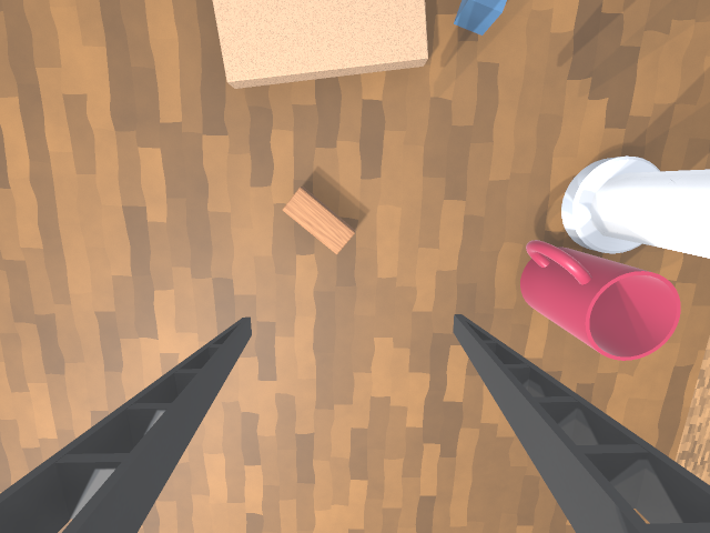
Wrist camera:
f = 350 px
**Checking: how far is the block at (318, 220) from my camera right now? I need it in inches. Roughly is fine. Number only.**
13

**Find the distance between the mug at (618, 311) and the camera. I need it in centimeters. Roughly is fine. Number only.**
31

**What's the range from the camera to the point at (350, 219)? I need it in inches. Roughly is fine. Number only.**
14

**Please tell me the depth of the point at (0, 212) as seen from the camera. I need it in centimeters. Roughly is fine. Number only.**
34

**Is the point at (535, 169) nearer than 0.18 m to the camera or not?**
no

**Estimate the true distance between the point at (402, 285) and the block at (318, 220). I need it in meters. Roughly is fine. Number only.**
0.11

